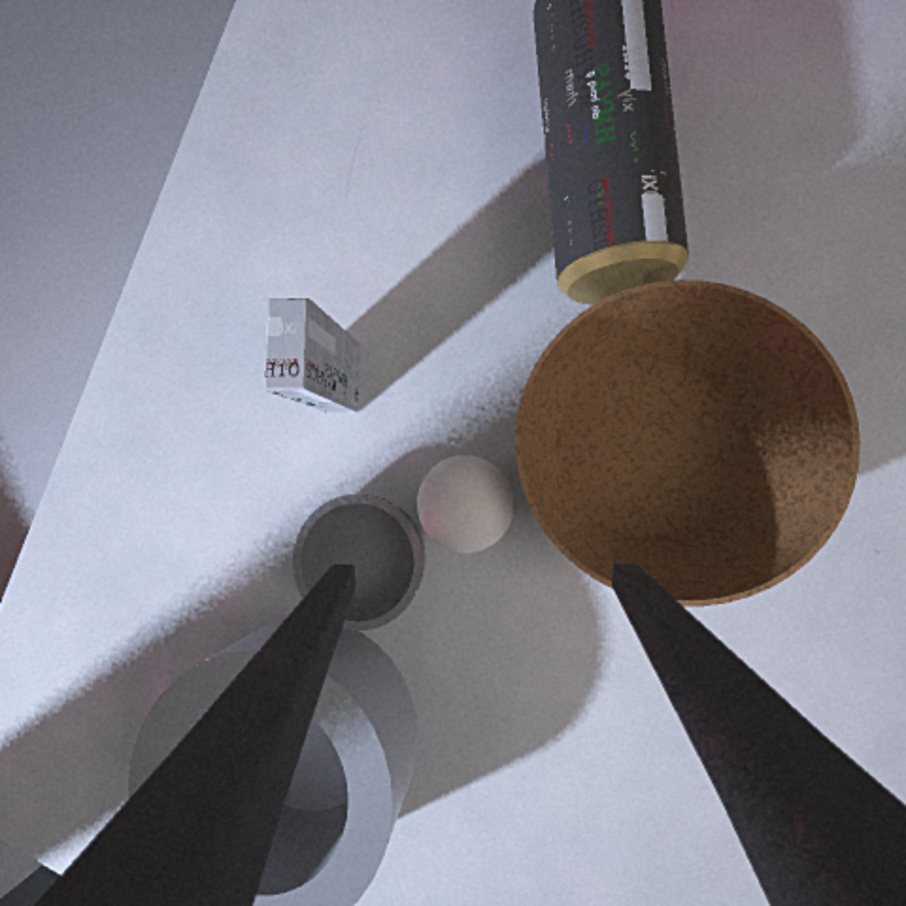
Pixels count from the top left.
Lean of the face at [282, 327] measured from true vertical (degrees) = 90
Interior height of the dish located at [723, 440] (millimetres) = 45
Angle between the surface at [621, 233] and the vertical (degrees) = 80
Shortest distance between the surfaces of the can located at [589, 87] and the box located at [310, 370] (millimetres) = 98
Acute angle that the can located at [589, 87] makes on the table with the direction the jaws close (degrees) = 86
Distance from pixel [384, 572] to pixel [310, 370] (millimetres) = 103
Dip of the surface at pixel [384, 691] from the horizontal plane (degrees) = 90
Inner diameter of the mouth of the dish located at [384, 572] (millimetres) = 53
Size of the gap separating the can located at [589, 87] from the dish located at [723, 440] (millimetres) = 9
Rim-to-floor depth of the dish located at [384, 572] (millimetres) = 15
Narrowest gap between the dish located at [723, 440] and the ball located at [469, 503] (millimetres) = 9
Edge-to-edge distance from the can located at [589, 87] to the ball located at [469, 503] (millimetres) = 81
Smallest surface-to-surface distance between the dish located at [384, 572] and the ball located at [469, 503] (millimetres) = 5
